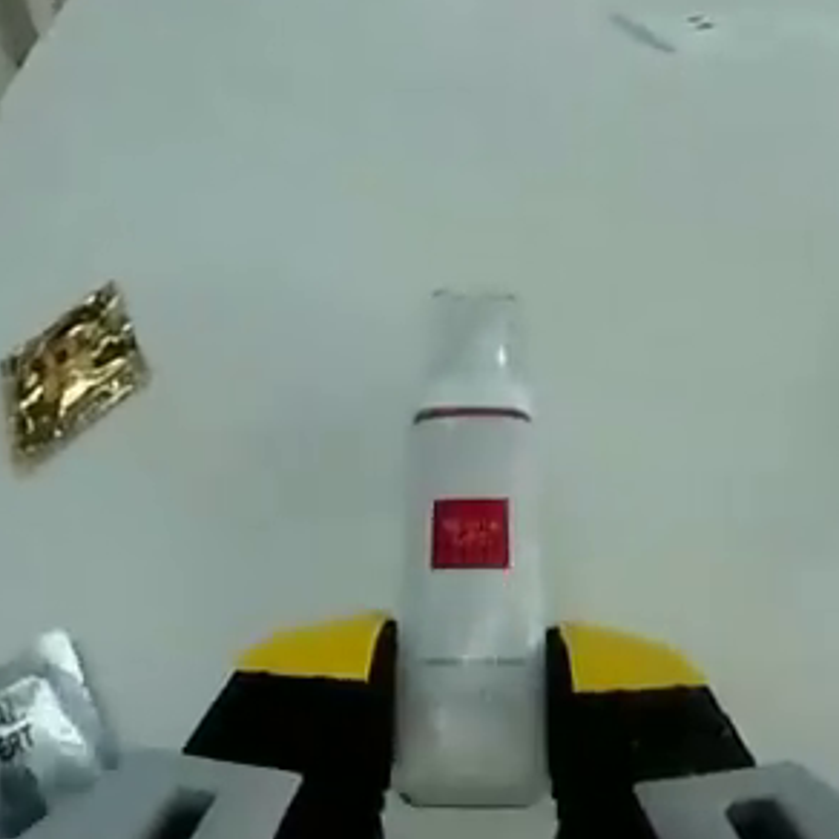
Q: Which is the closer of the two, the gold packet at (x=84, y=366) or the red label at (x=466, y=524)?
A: The red label
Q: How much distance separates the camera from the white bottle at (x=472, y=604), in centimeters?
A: 10.1 cm
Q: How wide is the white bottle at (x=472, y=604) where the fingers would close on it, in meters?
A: 0.024 m
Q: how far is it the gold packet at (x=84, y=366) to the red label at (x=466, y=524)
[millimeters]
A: 172 mm
